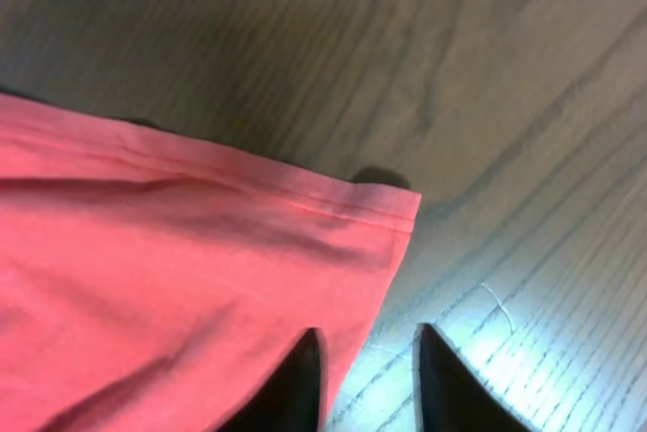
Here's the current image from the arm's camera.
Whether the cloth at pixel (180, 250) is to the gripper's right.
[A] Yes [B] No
[B] No

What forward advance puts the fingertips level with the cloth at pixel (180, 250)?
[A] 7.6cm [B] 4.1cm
[A] 7.6cm

